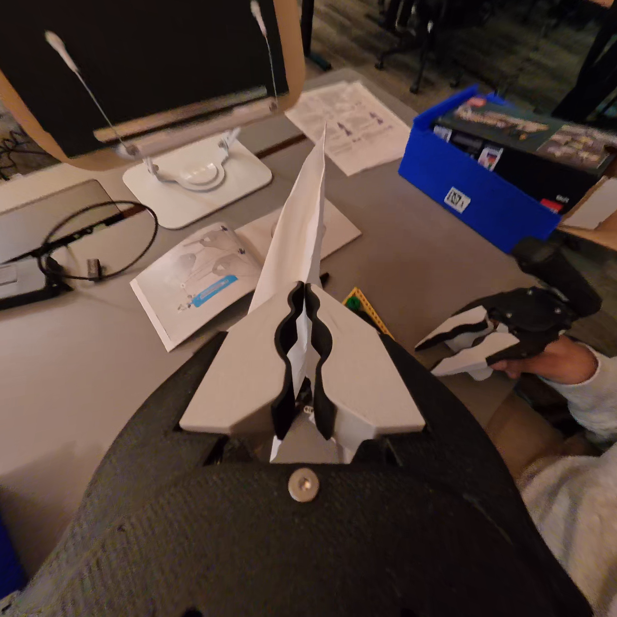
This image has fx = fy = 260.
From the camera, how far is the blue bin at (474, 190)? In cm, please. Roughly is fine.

Approximately 44 centimetres

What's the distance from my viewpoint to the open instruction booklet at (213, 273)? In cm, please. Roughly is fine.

Approximately 36 centimetres

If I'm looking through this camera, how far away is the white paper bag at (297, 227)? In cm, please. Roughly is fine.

Approximately 16 centimetres

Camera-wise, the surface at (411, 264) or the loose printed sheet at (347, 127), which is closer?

The surface at (411, 264)

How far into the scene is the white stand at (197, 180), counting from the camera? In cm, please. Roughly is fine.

Approximately 46 centimetres

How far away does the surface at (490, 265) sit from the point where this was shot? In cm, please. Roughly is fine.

Approximately 45 centimetres

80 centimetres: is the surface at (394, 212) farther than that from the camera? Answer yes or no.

No

